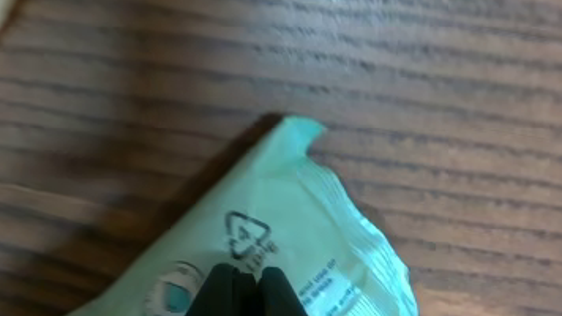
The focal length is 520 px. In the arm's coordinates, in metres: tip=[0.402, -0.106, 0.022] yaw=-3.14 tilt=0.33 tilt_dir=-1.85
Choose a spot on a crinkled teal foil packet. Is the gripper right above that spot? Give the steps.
Crinkled teal foil packet: at (275, 218)
Where the gripper would land: (233, 233)
Offset right in the image ~ 0.007 m
Offset up in the image ~ 0.010 m
Image right, in the arm's axes = (cos(yaw), sin(yaw)) = (cos(-3.14), sin(-3.14)) = (-1.000, -0.002)
Image up, in the arm's axes = (-sin(yaw), cos(yaw)) = (0.002, -1.000)
Move = offset right * image right + offset up * image up = 0.007 * (-1.000, -0.002) + 0.010 * (0.002, -1.000) = (-0.007, -0.010) m
New position = tip + move = (0.402, -0.106) + (-0.007, -0.010) = (0.395, -0.116) m
Distance to move = sqrt((-0.007)**2 + (-0.010)**2) = 0.012 m
Lined up (within 0.02 m)? 0.012 < 0.02, so yes
